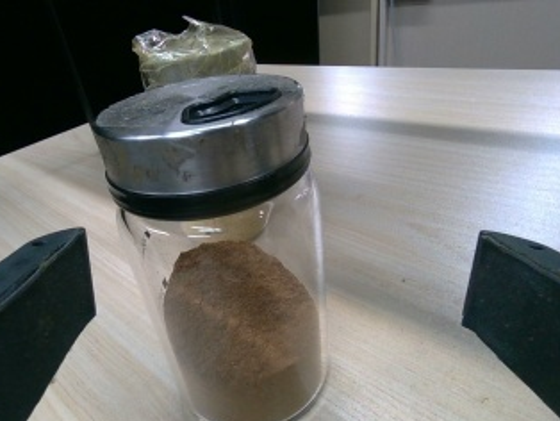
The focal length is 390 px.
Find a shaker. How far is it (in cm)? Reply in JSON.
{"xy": [227, 250], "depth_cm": 9.5}
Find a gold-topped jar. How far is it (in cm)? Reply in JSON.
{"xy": [197, 47], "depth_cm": 17.2}
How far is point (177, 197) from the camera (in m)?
0.086
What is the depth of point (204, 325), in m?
0.108
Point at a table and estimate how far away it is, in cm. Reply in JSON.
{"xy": [441, 179], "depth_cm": 25.4}
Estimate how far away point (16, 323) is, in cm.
6.5
